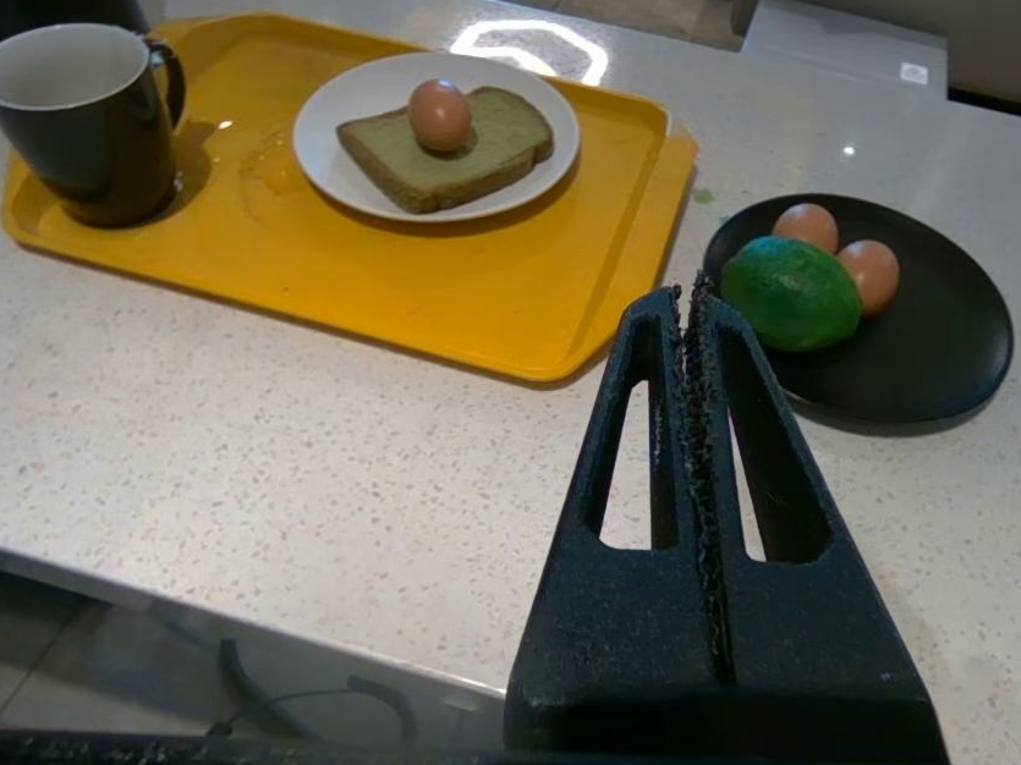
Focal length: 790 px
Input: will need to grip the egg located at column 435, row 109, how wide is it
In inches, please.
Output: 1.7 in
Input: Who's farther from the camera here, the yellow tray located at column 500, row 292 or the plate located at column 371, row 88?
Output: the plate
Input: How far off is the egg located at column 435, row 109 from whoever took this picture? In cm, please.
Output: 53.0 cm
